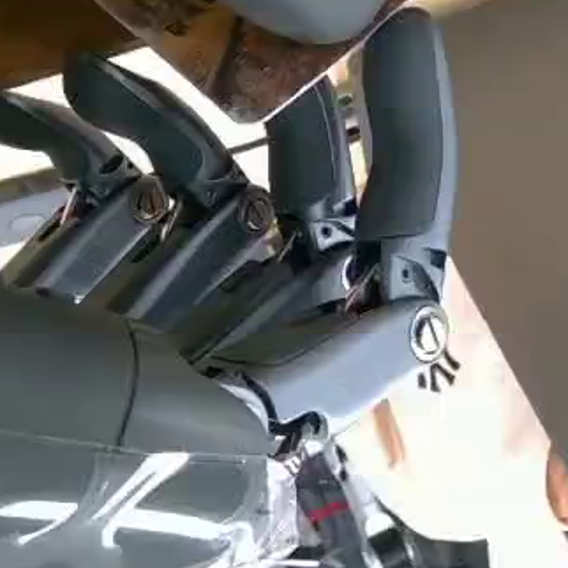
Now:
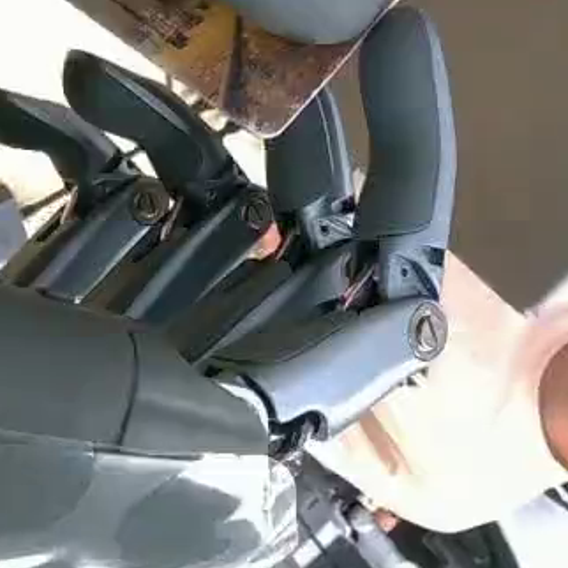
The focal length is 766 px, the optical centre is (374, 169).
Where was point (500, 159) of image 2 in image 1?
out of view
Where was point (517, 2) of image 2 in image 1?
out of view
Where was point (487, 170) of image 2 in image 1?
out of view
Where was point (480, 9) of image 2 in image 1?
out of view
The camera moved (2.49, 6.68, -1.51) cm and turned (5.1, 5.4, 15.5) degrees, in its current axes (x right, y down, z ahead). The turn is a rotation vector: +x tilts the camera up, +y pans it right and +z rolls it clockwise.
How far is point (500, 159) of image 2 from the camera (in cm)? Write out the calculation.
Match in image 1: out of view, so can't triangulate
Depth ≈ 33.4 cm
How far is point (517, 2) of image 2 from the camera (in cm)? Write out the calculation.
Match in image 1: out of view, so can't triangulate
Depth ≈ 38.8 cm
